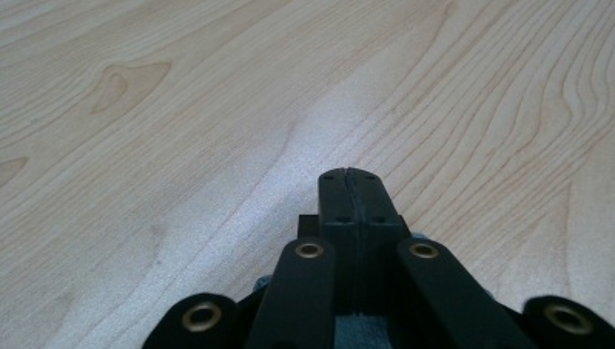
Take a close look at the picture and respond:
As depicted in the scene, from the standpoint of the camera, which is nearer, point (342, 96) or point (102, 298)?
point (102, 298)

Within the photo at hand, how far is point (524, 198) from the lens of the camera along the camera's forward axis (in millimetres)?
127

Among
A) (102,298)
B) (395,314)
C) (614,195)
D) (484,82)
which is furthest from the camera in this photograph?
(484,82)

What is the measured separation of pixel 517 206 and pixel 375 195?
7.2cm

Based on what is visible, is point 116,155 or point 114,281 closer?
point 114,281

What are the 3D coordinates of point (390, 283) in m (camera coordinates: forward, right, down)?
(0.078, 0.020, 0.025)

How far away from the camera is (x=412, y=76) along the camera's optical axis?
15.3 cm

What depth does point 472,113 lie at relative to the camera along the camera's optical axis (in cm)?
14.5

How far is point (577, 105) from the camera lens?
148 mm

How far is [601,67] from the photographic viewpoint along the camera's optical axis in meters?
0.159

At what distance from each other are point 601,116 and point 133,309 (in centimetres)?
20.2

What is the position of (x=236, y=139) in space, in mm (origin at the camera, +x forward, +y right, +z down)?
(135, -28, -14)

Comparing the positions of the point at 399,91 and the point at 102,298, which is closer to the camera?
the point at 102,298

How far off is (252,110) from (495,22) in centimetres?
13.6

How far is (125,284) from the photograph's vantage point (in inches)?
4.28

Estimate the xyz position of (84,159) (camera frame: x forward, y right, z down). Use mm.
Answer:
(128, -86, -6)

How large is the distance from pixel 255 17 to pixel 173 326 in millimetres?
152

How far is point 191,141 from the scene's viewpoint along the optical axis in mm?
134

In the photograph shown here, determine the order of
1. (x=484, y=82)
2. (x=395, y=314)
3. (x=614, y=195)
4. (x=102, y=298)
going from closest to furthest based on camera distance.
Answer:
(x=395, y=314), (x=102, y=298), (x=614, y=195), (x=484, y=82)

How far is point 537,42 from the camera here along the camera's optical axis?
166 mm

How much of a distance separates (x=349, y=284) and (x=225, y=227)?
0.054 m

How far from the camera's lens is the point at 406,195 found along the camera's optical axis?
4.96 inches

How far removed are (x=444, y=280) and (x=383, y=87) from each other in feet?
0.345
